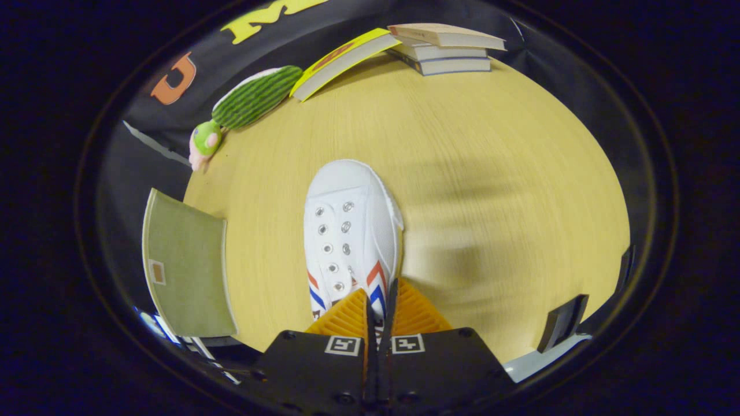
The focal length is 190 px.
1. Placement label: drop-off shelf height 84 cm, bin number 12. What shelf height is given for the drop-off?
The drop-off shelf height is 84 cm.
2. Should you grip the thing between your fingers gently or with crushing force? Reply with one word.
Gently
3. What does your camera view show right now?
A gripper with orange fingers is at a white sneaker on a light wooden table, with books, a green striped item and a small plush-like toy near the far edge.
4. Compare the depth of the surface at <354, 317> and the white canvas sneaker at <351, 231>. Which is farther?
the white canvas sneaker at <351, 231>
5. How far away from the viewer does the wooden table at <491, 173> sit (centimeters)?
approximately 16.4 centimetres
